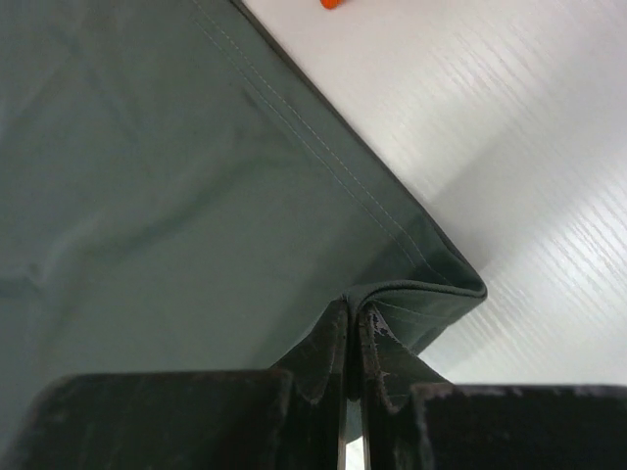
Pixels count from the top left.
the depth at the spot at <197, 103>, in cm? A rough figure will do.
It's 22 centimetres away.

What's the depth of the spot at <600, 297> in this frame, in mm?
Around 175 millimetres.

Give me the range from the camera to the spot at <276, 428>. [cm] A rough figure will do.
It's about 3 centimetres away.

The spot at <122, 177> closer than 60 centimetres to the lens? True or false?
True.

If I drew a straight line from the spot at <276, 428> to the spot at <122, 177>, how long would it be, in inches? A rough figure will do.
Best guess: 9 inches.

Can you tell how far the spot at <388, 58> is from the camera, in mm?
183 millimetres or so.

